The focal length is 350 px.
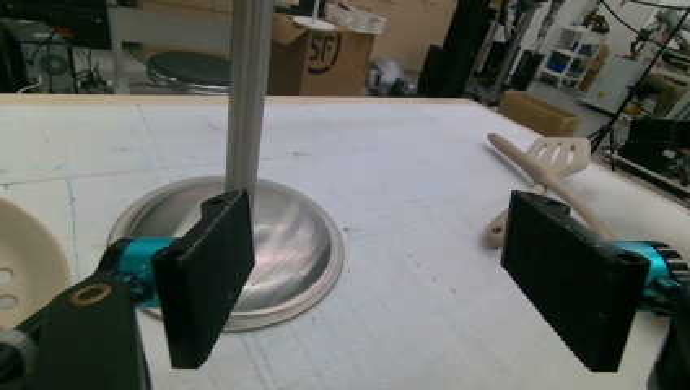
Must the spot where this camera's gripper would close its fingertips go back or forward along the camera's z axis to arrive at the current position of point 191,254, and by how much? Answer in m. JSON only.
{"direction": "back", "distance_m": 0.045}

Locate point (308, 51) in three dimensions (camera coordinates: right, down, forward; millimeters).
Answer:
(-174, -678, 1661)

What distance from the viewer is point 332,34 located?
1713 mm

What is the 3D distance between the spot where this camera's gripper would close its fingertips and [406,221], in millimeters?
197

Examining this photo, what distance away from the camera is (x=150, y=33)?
5.375 ft

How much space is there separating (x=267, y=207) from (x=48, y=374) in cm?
22.8

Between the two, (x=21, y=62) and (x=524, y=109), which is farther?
(x=524, y=109)

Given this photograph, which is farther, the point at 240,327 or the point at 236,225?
the point at 240,327

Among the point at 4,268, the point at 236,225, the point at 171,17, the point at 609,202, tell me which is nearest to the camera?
the point at 236,225

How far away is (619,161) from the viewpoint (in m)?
2.61

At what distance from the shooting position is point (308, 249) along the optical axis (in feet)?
0.80

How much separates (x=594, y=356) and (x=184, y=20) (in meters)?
1.98

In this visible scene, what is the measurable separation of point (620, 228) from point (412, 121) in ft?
0.95

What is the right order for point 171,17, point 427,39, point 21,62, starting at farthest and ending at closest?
point 427,39 > point 171,17 > point 21,62

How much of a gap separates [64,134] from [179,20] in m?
1.65

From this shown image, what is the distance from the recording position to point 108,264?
2.97 inches

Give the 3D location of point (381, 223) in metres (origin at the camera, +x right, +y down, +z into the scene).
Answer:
(0.030, 0.024, 0.294)

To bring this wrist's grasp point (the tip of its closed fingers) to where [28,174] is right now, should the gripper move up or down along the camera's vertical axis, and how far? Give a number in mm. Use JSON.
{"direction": "up", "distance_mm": 22}

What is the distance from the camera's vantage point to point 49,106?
33.0cm

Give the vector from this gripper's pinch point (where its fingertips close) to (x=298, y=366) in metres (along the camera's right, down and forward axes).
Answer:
(-0.033, 0.079, 0.063)

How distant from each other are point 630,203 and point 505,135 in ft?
0.65

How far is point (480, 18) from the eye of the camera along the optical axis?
217.0 cm

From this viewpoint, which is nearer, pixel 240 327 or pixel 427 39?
pixel 240 327

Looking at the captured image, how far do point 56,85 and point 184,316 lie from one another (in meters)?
1.74

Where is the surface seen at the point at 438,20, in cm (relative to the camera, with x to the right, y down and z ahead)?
(84.8, -159.2, 320.1)

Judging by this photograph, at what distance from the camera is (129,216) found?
234 millimetres

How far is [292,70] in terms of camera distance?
5.692ft
